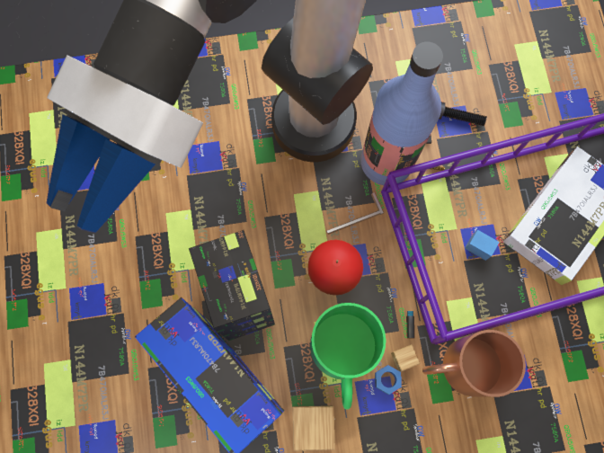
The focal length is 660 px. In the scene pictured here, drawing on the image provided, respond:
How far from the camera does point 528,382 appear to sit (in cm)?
86.9

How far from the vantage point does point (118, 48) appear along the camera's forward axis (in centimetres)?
52.8

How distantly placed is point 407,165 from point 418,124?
127 mm

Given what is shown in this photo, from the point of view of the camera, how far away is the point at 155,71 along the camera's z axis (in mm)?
532

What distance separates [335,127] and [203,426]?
17.29 inches

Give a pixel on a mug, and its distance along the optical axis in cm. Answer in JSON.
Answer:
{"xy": [483, 364], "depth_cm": 87.0}

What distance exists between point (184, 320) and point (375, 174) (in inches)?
14.30

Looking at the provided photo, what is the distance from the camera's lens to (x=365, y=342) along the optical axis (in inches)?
34.48

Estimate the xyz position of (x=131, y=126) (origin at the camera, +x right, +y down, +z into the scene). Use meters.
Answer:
(-0.134, -0.079, 0.516)

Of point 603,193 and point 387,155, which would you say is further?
point 603,193

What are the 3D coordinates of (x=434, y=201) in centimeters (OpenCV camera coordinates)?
(18.6, -3.5, 92.9)

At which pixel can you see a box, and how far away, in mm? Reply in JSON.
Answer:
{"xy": [570, 216], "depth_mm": 889}

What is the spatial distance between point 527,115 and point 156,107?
0.64m

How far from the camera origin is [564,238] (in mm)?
881

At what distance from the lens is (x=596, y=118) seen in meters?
0.88

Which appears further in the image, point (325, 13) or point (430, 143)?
point (430, 143)

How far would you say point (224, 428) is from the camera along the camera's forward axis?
2.127ft

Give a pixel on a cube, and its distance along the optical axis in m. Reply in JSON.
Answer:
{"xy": [405, 358], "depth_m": 0.849}

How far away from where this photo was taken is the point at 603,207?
0.89 m

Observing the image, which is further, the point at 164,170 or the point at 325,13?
the point at 164,170
